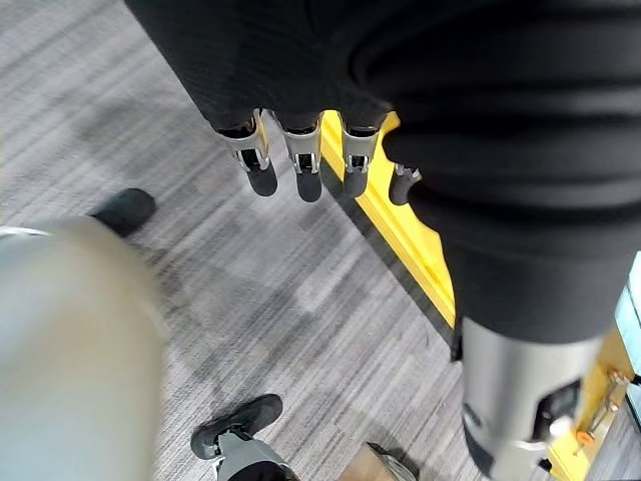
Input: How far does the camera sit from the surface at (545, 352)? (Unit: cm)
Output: About 6.3 centimetres
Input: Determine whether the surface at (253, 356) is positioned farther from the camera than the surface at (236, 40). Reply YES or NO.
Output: YES
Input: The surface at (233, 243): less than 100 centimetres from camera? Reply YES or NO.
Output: YES
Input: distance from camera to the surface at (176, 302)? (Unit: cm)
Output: About 57.5 centimetres
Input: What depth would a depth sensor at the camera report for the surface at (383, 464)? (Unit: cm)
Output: About 69.0 centimetres
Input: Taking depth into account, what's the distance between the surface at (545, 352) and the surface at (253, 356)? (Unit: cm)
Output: About 62.5 centimetres
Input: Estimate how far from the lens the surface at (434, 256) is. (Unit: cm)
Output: About 55.2 centimetres
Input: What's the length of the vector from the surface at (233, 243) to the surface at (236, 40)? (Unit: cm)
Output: About 57.7 centimetres
